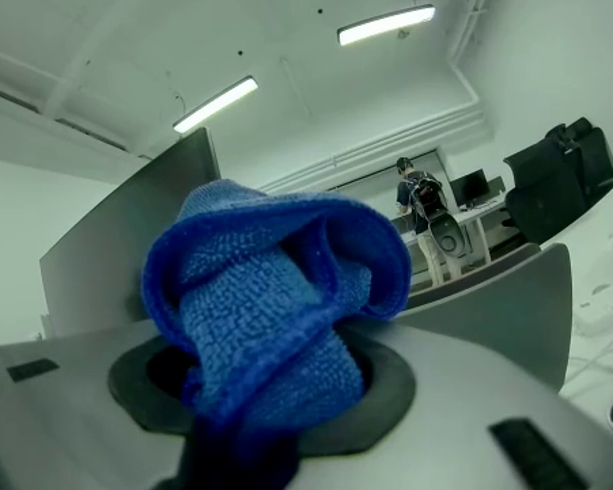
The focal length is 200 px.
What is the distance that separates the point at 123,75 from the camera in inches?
49.15

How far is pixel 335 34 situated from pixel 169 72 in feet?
7.131

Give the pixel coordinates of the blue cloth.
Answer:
[277, 302]

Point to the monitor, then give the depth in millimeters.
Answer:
[127,234], 137 millimeters

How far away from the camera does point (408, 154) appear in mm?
2905

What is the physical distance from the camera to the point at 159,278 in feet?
0.206

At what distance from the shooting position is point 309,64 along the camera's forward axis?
2.179 meters

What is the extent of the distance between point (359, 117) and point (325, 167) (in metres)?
0.960

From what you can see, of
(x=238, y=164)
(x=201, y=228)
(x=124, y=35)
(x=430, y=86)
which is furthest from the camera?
(x=238, y=164)

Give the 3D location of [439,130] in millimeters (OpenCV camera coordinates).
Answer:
(2013, -1527, 2546)

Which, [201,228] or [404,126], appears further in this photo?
[404,126]

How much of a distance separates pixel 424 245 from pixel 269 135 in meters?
2.810

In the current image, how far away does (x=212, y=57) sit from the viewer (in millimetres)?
1621

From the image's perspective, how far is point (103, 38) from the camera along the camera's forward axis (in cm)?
69.2

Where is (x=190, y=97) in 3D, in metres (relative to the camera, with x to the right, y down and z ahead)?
(-1.532, -2.024, 2.055)

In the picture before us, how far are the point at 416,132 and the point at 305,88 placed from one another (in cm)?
174.5

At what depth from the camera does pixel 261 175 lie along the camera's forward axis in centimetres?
325.3

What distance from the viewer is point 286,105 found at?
2796 millimetres

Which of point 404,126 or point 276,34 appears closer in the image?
point 276,34
